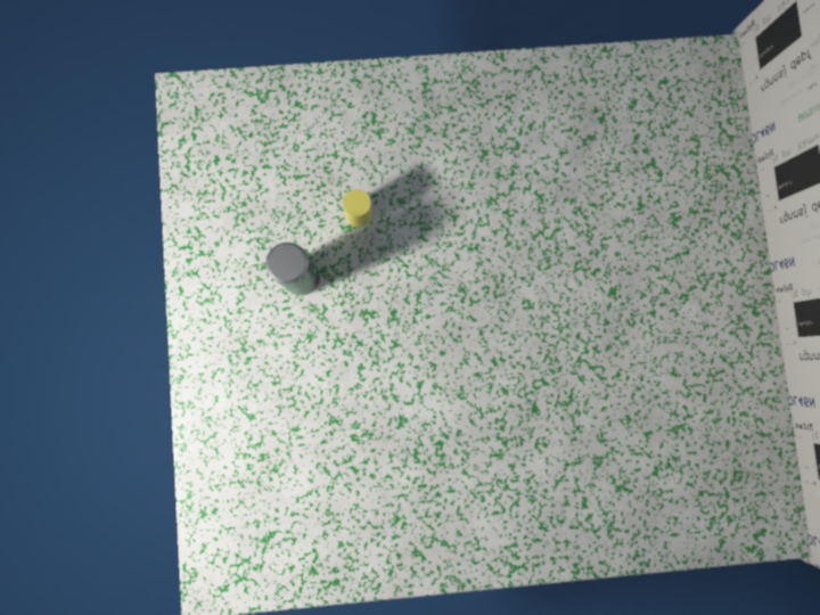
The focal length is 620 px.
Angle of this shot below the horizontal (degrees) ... 84
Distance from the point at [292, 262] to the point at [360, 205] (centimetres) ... 14
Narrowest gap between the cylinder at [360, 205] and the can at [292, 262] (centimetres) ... 8
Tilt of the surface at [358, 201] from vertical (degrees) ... 90
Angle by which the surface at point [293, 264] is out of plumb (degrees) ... 90
